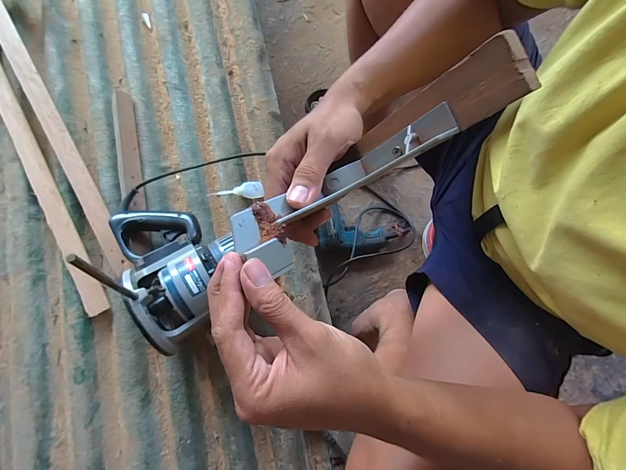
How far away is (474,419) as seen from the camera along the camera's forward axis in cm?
23.5

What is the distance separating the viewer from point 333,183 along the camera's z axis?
10.05 inches

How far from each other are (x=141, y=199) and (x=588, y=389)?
1.08m

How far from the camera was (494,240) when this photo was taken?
372mm

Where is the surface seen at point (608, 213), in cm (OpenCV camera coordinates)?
(21.0, -1.5, 21.7)

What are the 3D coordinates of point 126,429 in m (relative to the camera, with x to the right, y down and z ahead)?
(-0.332, 0.346, 0.543)

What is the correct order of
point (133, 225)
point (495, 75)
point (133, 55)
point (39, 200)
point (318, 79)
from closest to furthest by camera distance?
point (495, 75), point (133, 225), point (39, 200), point (133, 55), point (318, 79)

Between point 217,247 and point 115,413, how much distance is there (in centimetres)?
36.7

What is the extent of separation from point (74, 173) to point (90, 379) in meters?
0.39

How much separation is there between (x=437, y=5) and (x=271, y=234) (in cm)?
29.8

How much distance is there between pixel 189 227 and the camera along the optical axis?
0.57m

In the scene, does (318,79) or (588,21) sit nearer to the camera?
(588,21)

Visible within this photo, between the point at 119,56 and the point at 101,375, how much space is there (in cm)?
68.8

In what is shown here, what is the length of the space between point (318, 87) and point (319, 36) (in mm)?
162

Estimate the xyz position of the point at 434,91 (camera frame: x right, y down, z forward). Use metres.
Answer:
(0.078, -0.092, 0.195)

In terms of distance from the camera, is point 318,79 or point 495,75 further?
point 318,79

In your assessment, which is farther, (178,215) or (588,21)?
(178,215)

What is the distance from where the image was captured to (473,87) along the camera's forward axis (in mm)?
179

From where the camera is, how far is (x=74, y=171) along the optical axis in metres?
0.60

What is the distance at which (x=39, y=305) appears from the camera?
580 millimetres

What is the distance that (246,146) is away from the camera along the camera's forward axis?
0.67 metres

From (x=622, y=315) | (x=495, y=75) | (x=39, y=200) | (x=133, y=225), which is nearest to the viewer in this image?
(x=495, y=75)

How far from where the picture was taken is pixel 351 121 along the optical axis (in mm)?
268
